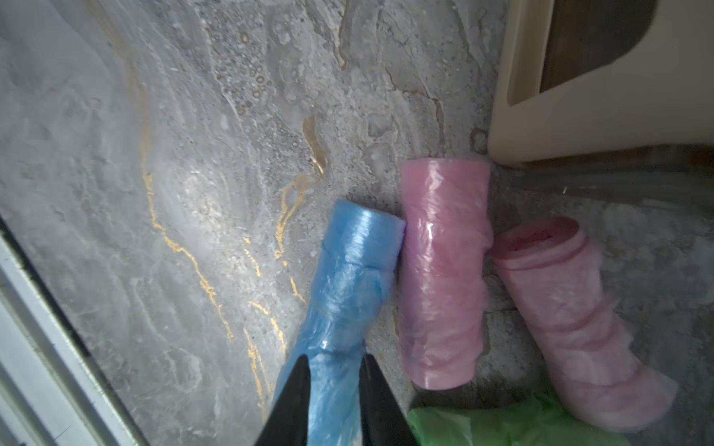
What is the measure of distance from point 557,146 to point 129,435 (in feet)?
0.834

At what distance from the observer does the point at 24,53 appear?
0.121 metres

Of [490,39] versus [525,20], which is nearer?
[525,20]

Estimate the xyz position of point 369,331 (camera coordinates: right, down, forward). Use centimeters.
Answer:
(0.6, 5.9, 15.7)

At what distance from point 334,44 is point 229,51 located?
0.055m

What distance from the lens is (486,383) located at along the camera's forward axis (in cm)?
16.6

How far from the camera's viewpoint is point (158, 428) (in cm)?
14.8

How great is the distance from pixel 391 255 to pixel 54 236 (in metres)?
0.180

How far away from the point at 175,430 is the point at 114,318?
7.1 centimetres

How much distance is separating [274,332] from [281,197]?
0.072m

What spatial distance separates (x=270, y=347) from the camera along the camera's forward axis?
0.493 feet

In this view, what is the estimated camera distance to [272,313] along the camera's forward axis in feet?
0.487

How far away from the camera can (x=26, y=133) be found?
0.410ft

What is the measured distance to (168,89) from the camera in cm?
13.1

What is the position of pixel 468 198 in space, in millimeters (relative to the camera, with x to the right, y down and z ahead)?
(51, -11, 128)

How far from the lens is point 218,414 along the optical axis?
0.495 ft

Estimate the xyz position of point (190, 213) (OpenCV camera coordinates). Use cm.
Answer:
(-9.1, -0.5, 13.8)

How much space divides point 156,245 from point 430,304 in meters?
0.147

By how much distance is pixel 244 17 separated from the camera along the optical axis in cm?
13.1
